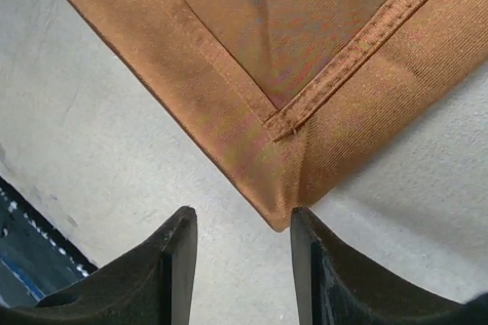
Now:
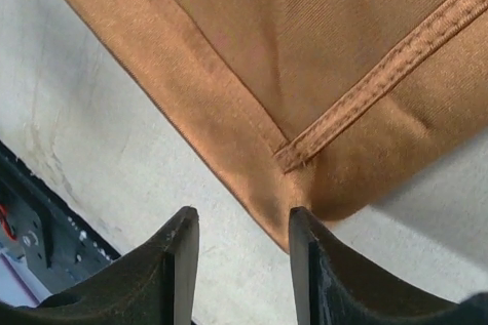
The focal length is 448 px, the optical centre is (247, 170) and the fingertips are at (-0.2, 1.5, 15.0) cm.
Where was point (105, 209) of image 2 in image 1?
[41, 176]
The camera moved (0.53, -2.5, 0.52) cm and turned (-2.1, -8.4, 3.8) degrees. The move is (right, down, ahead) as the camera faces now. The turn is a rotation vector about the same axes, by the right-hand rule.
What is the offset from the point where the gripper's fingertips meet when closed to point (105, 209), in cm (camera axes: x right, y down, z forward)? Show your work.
Match in image 1: (41, 176)
Lens distortion: small
Without the rotation = (41, 176) rotated by (2.1, 8.4, -3.8) degrees = (116, 170)
Parallax in y = 170 - 209 = -39 px
Pixels from centre = 170 - 170 = 0 px
Depth = (focal length * move down - pixels from centre * move ahead) / parallax = (448 * (-2.5) - 0 * 0.52) / (-39) = (-1120 - 0) / (-39) = -1120 / (-39) = 28.7 cm
Right of the camera = (x - centre x) * depth / focal length = (105 - 247) * 28.7 / 448 = -9.1 cm
Down from the camera = (y - centre y) * depth / focal length = (209 - 170) * 28.7 / 448 = 2.5 cm
From the fingertips = (right, down, depth) - fingertips = (-9.1, 2.5, 28.7) - (-0.2, 1.5, 15.0) = (-8.9, 1.0, 13.7) cm
Would the fingertips close on that exact spot? no
